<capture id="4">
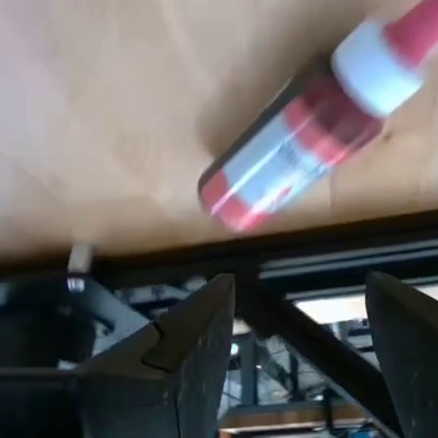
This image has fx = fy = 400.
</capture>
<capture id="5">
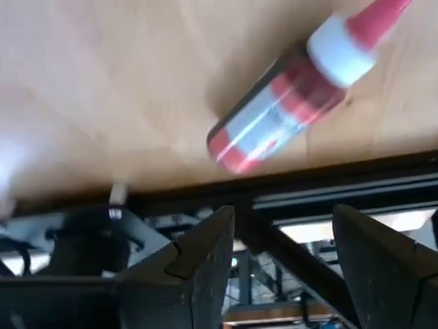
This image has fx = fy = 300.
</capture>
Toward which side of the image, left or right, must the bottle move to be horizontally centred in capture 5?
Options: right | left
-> left
